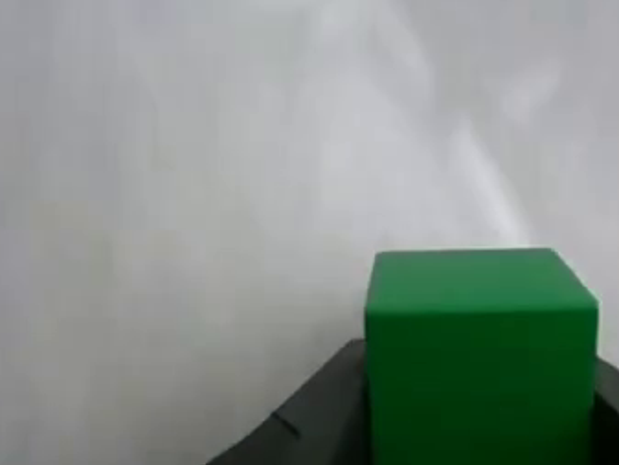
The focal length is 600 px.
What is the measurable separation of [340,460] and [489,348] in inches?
0.96

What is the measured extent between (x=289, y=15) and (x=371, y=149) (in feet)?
0.138

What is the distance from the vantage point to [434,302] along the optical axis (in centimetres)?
7.6

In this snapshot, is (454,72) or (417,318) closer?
(417,318)

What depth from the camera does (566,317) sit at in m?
0.070

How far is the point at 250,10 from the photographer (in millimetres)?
160

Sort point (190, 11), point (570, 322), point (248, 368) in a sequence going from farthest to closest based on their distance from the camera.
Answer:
point (190, 11)
point (248, 368)
point (570, 322)

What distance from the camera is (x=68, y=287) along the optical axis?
146 mm

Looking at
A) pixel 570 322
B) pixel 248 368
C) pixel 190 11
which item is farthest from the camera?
pixel 190 11

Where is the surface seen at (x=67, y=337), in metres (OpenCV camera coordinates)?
(-0.054, 0.024, 0.143)

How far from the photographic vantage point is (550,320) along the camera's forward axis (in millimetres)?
71

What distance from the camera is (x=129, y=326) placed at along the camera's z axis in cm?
14.3

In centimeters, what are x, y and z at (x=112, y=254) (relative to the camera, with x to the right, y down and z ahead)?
(-4.5, 0.5, 14.7)

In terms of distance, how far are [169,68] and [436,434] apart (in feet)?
0.385

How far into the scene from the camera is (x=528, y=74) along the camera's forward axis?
150 millimetres

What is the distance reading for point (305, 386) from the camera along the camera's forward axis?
0.266ft

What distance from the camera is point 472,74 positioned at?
0.151 metres

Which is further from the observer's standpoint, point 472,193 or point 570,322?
point 472,193

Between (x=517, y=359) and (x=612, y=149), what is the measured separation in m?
0.096

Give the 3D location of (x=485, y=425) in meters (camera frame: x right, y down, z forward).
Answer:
(0.023, 0.026, 0.075)

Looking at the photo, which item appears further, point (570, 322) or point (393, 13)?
point (393, 13)

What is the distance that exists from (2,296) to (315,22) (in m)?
0.099

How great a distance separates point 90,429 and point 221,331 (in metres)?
0.035
